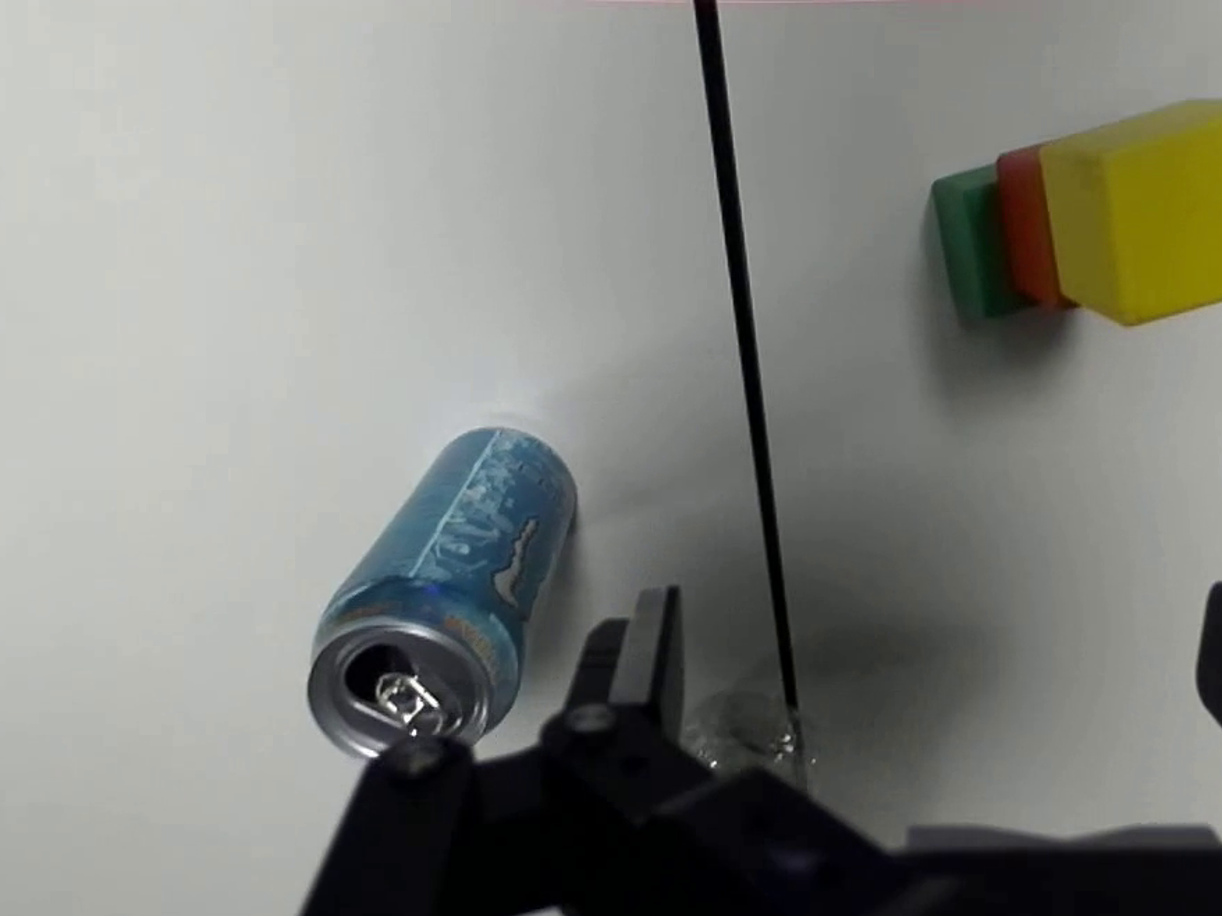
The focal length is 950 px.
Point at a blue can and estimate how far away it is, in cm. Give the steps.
Position in the image: (451, 583)
Edges: (354, 567), (528, 623)
Span in pixels = sqrt((528 - 354)**2 + (623 - 567)**2) = 183 px
Actual span ~ 5.7 cm
Distance from the camera = focal length * actual span / span in pixels = 950 * 5.7 / 183 = 29.6 cm
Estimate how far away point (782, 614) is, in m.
0.480
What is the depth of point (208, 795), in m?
0.501
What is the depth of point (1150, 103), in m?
0.388
